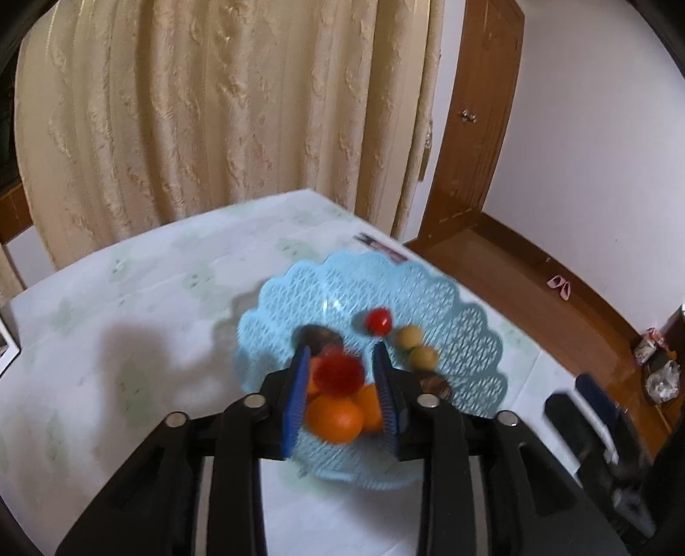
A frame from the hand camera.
From the lens, the light blue lattice fruit basket at (452, 308) is about 25 centimeters away.
Of point (208, 202) and the small red tomato at (378, 320), the more distant from the viewpoint is point (208, 202).
From the viewpoint of this photo, point (544, 366) is 24 centimeters away.
Looking through the camera, point (347, 284) is about 28 centimeters away.
The distance from point (347, 284) to the small red tomato at (378, 320) is 5 centimeters.
The estimated depth of point (341, 71) from the camera is 58 centimeters.
